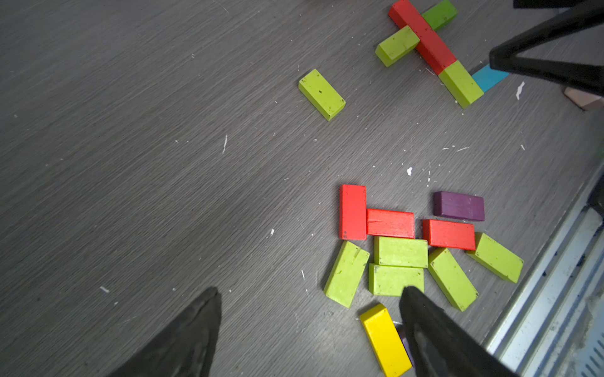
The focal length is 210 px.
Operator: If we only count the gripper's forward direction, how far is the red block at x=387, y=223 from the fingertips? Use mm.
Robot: 137 mm
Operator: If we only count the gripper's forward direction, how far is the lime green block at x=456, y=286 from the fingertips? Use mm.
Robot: 101 mm
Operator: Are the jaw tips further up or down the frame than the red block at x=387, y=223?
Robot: down
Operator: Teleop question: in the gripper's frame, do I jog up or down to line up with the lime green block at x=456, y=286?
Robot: down
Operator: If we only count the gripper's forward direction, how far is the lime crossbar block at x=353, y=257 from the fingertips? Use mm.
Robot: 111 mm
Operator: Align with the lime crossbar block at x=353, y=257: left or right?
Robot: right
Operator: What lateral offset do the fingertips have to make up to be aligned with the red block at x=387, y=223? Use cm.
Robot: right 9.2 cm
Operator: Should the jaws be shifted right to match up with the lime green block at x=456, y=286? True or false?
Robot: true
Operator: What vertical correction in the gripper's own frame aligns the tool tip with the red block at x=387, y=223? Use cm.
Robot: down 6.4 cm
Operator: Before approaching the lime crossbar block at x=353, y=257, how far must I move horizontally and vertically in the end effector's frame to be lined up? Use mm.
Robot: right 51 mm, then down 89 mm
